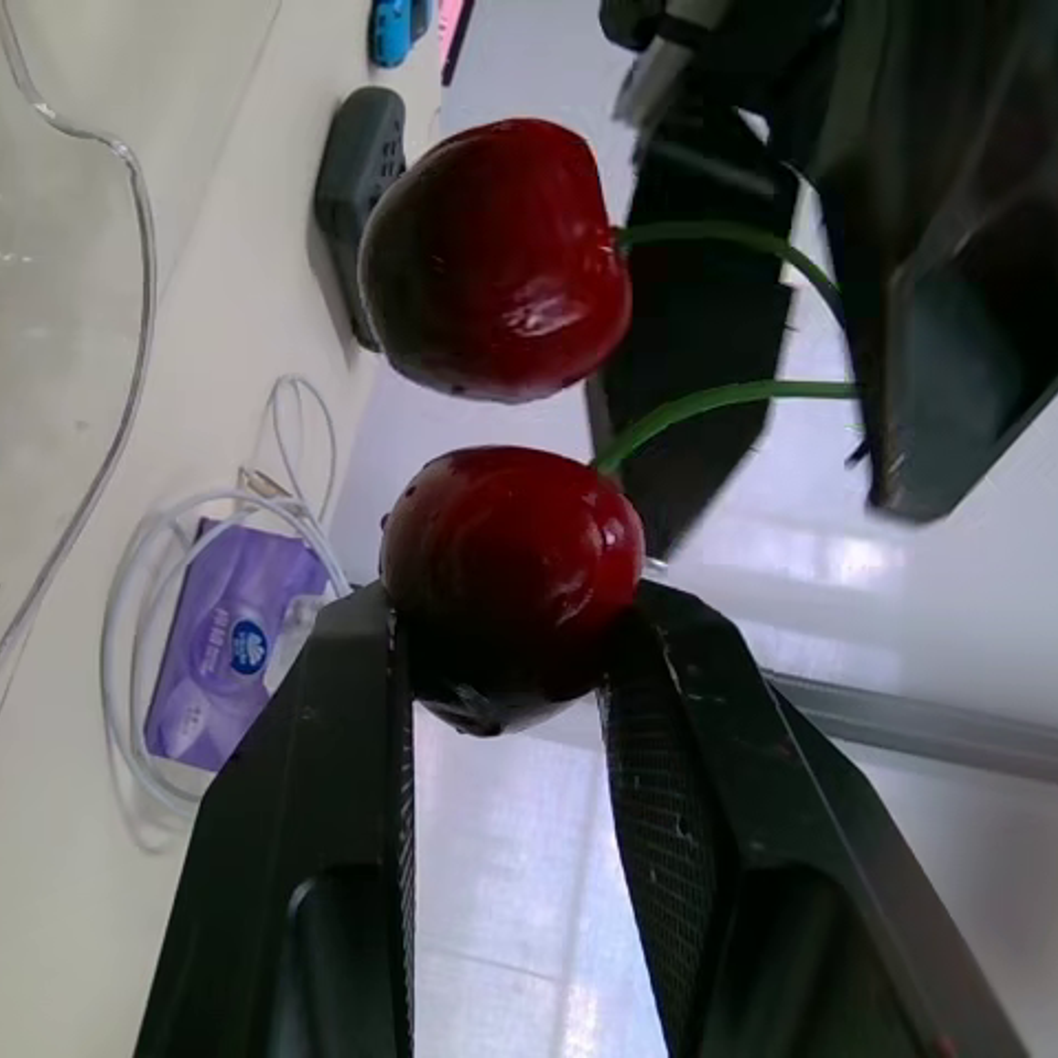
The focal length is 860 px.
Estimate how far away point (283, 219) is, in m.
0.45
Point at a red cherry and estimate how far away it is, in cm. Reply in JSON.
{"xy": [492, 270], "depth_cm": 8.5}
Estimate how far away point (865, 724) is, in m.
0.75
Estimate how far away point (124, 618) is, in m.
0.36
